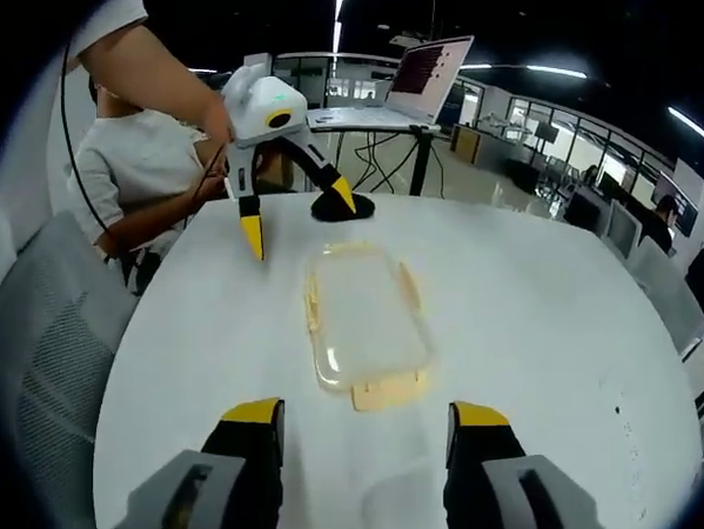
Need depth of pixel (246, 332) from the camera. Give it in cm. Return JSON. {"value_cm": 21.8}
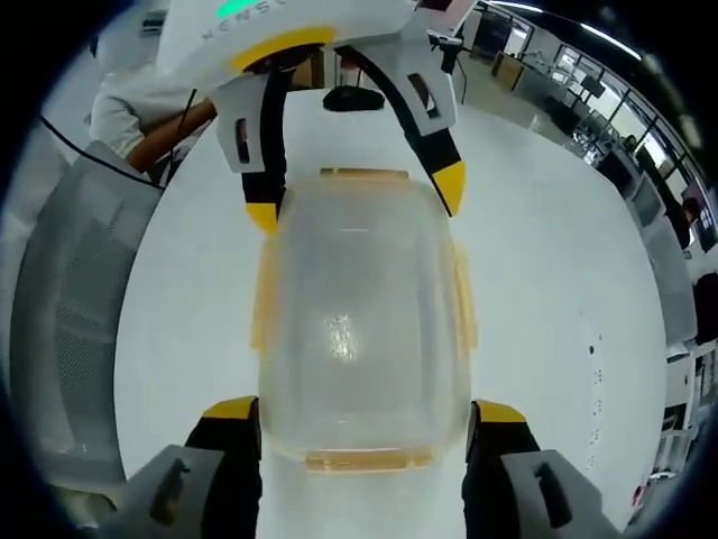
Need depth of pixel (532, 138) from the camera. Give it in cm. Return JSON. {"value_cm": 36.3}
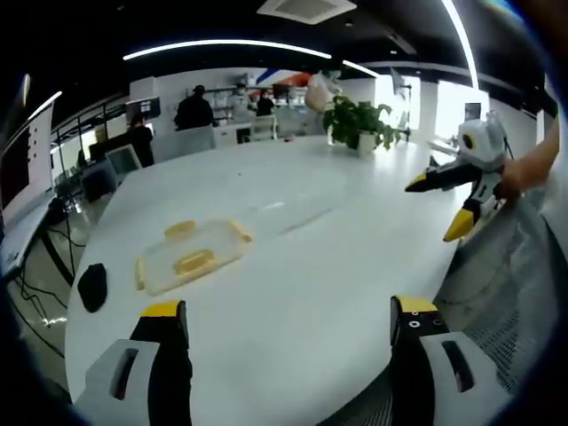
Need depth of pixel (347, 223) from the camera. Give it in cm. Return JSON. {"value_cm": 34.8}
